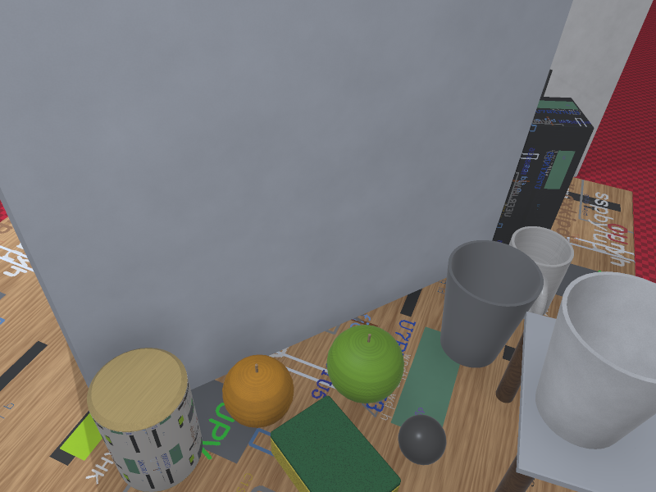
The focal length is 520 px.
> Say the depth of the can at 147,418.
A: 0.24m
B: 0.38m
B
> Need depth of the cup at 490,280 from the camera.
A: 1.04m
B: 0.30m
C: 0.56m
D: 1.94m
C
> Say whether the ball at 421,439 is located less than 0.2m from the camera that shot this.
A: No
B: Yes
A
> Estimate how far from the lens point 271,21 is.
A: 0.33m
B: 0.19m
A
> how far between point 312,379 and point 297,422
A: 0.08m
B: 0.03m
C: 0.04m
A
